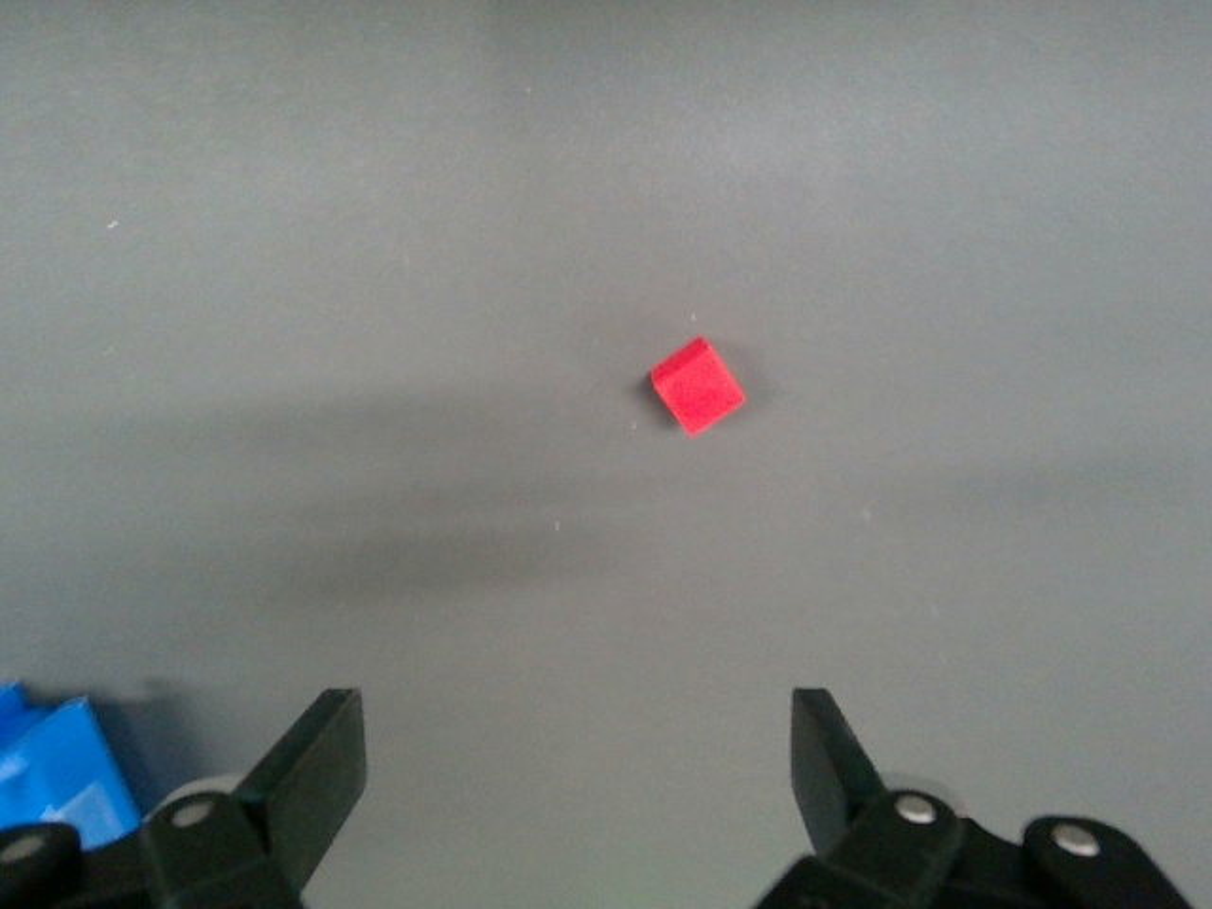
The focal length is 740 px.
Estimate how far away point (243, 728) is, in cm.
48.0
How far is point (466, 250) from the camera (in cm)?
38.9
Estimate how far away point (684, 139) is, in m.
0.374
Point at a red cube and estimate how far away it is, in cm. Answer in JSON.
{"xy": [695, 387], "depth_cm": 38.1}
